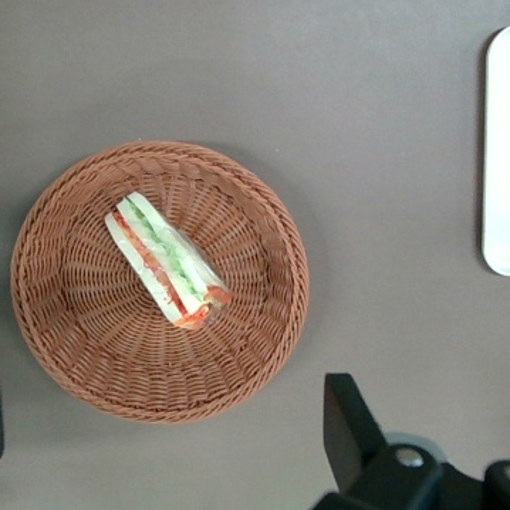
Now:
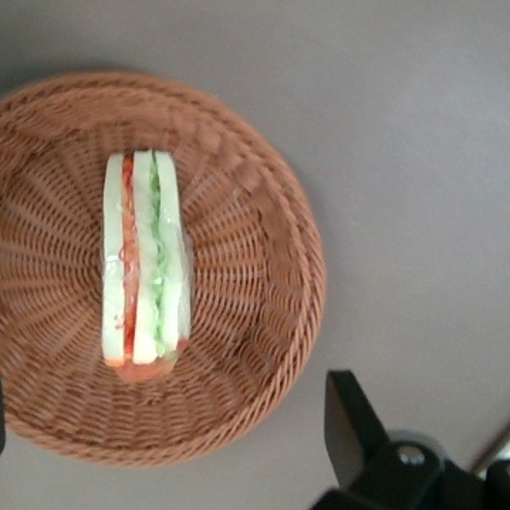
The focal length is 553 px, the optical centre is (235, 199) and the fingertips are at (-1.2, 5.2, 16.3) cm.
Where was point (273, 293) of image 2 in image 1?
[260, 228]
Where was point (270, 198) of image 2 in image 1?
[211, 173]
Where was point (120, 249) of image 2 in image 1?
[143, 263]
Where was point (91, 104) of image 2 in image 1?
[71, 195]
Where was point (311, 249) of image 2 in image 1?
[254, 184]
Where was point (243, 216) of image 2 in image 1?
[207, 195]
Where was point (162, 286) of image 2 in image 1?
[179, 265]
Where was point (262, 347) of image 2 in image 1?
[277, 264]
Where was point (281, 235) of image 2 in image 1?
[233, 189]
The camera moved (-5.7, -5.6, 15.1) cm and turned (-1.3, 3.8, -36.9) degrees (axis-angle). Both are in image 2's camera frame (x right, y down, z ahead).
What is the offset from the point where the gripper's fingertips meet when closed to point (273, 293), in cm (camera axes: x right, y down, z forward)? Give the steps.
In image 1: (260, 228)
Lens distortion: small
Without the rotation = (260, 228) rotated by (1.3, -3.8, 36.9) degrees = (207, 214)
Shift in y = 214 - 293 = -79 px
Pixels from centre = 214 - 199 = 15 px
Depth = (focal length * move down - pixels from centre * move ahead) / shift = (553 * (-5.6) - 15 * 15.1) / (-79) = (-3096.8 - 226.5) / (-79) = -3323.3 / (-79) = 42.1 cm
Right of the camera = (x - centre x) * depth / focal length = (273 - 235) * 42.1 / 553 = 2.9 cm
Down from the camera = (y - centre y) * depth / focal length = (293 - 199) * 42.1 / 553 = 7.2 cm
Offset = (right, down, depth) - fingertips = (2.9, 7.2, 42.1) - (-1.2, 5.2, 16.3) = (4.1, 2.0, 25.8) cm
Between the fingers? no
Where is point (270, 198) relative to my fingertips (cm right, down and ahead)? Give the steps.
In image 1: (211, 173)
Lens distortion: small
Without the rotation = (211, 173) rotated by (1.3, -3.8, 36.9) degrees = (201, 140)
Shift in x = 201 - 270 = -69 px
Pixels from centre = 201 - 235 = -34 px
Depth = (focal length * move right - pixels from centre * move ahead) / shift = (553 * (-5.7) - (-34) * 15.1) / (-69) = (-3152.1 - (-513.4)) / (-69) = -2638.7 / (-69) = 38.2 cm
Right of the camera = (x - centre x) * depth / focal length = (270 - 235) * 38.2 / 553 = 2.4 cm
Down from the camera = (y - centre y) * depth / focal length = (198 - 199) * 38.2 / 553 = -0.1 cm
Offset = (right, down, depth) - fingertips = (2.4, -0.1, 38.2) - (-1.2, 5.2, 16.3) = (3.6, -5.3, 21.9) cm
Between the fingers? no
